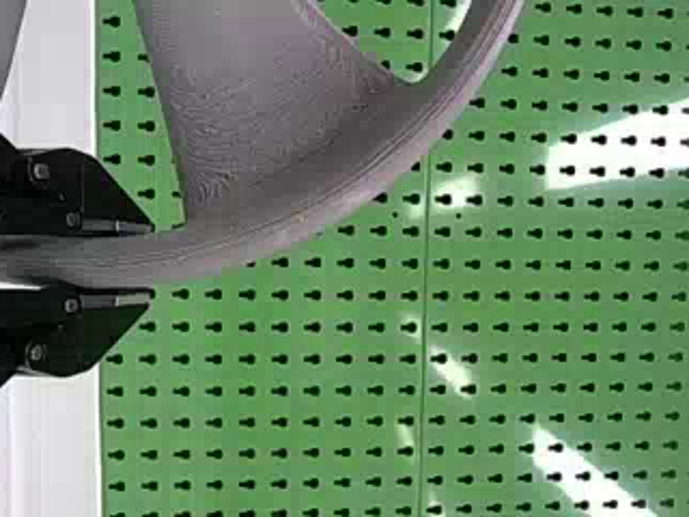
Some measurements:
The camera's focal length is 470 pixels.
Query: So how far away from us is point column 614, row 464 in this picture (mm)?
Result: It's roughly 776 millimeters from the lens.
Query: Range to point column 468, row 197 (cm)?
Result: 73.1 centimeters from the camera.
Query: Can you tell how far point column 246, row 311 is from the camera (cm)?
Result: I'd estimate 71.0 centimeters.
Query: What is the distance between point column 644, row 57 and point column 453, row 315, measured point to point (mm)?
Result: That's roughly 510 millimeters.
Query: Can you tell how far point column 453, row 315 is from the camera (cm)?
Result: Around 73.8 centimeters.
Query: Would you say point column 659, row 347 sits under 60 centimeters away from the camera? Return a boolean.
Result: False
